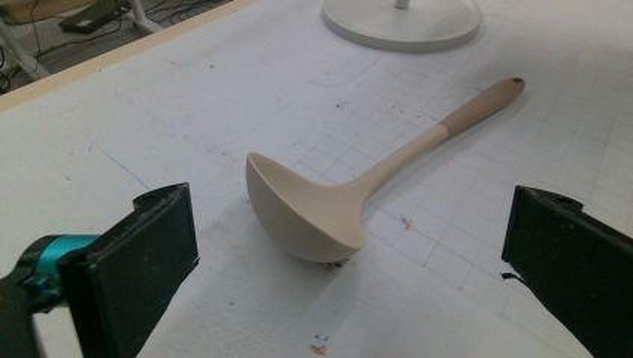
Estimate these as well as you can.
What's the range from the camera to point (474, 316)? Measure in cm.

17.9cm

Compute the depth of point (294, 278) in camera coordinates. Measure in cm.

19.5cm

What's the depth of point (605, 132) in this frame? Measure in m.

0.281m

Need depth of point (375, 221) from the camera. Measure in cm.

22.1cm

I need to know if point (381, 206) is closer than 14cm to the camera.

no

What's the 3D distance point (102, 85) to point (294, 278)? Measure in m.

0.296m

